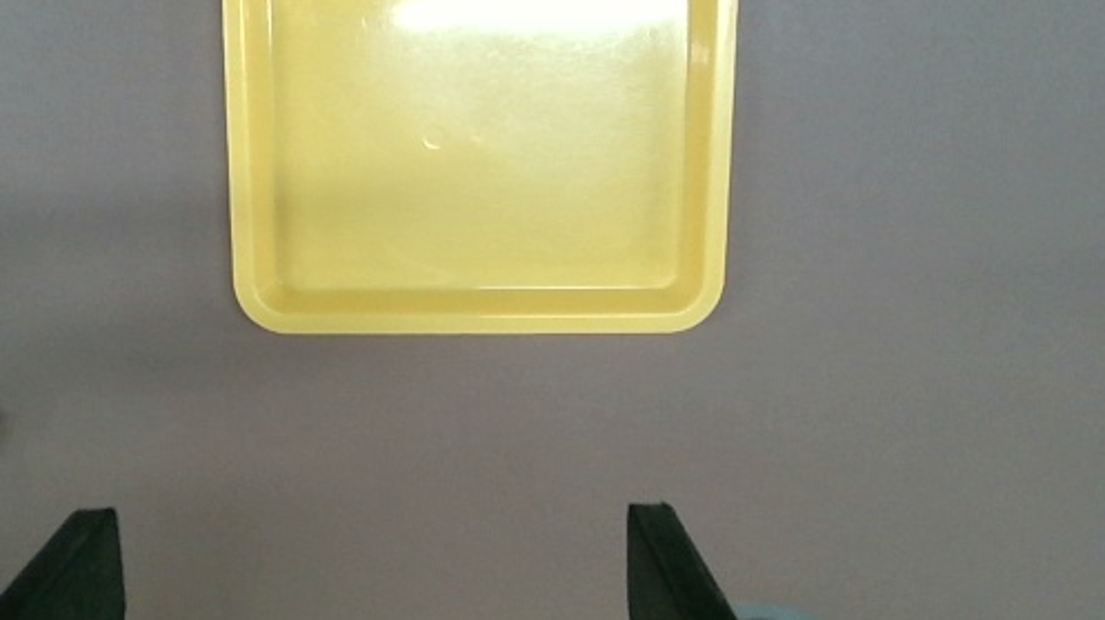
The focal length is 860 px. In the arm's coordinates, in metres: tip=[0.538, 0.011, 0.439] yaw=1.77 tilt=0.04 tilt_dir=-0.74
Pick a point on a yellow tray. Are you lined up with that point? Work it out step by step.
Yellow tray: at (483, 121)
Where the gripper would land: (432, 203)
Error right in the image ≈ 0.036 m
Error up in the image ≈ 0.056 m
Image right, in the arm's axes = (cos(yaw), sin(yaw)) = (cos(1.77), sin(1.77)) = (-0.198, 0.980)
Image up, in the arm's axes = (-sin(yaw), cos(yaw)) = (-0.980, -0.198)
Move = error right · image right + error up · image up = 0.036 · (-0.198, 0.980) + 0.056 · (-0.980, -0.198) = (-0.062, 0.024) m
Target = tip + move = (0.538, 0.011) + (-0.062, 0.024) = (0.476, 0.035) m
Length of the move = √((-0.062)² + 0.024²) = 0.066 m
Lined up (within 0.02 m)? 0.066 ≥ 0.02, so no
